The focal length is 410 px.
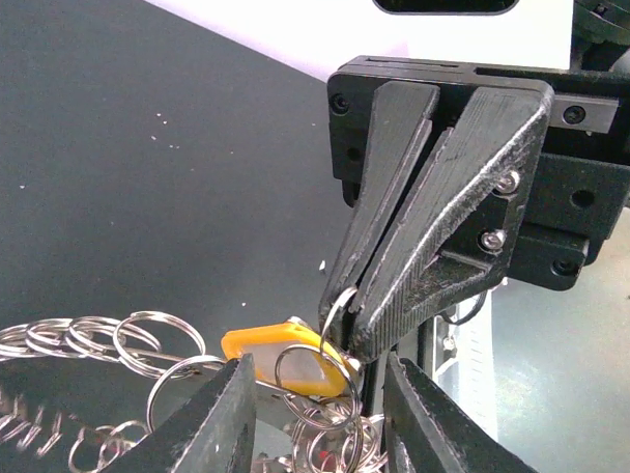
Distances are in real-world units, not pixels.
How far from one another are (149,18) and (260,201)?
1.142 feet

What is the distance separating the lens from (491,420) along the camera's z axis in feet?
1.263

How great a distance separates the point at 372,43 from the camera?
0.641 metres

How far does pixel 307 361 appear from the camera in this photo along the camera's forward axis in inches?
3.98

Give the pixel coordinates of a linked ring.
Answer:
(335, 308)

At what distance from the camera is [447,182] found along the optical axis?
0.331 feet

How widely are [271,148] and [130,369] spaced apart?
0.300m

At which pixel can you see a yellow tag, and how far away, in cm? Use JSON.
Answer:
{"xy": [275, 348], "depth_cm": 10.4}

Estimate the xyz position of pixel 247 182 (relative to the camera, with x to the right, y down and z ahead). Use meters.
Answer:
(-0.076, -0.061, 0.456)

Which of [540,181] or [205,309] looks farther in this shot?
[205,309]

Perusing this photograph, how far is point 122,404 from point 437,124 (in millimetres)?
287

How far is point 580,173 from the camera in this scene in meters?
0.122

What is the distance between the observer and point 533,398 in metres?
0.417

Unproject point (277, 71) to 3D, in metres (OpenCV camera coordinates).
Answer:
(-0.056, -0.246, 0.607)

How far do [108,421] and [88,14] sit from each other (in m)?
0.514

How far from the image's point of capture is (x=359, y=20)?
621 mm

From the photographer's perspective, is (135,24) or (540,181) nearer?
(540,181)

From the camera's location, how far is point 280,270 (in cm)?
40.4

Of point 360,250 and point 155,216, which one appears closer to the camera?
point 360,250
